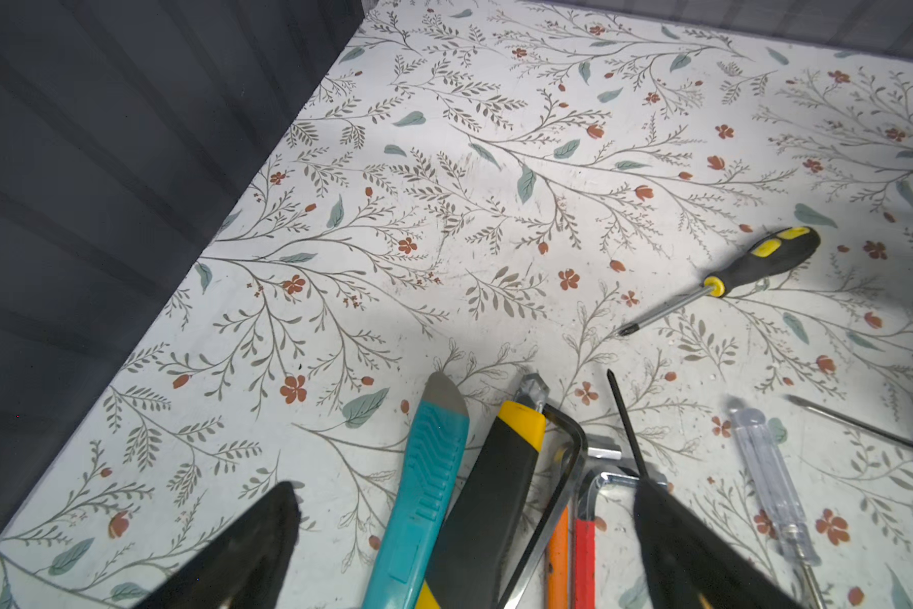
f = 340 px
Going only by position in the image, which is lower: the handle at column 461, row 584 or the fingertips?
the handle at column 461, row 584
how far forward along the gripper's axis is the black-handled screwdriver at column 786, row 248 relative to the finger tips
approx. 16.5 centimetres
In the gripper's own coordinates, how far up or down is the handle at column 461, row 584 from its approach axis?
10.6 centimetres down
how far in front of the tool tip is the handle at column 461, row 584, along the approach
approx. 3.3 centimetres
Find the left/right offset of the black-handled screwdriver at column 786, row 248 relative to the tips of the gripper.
22.7 centimetres to the right
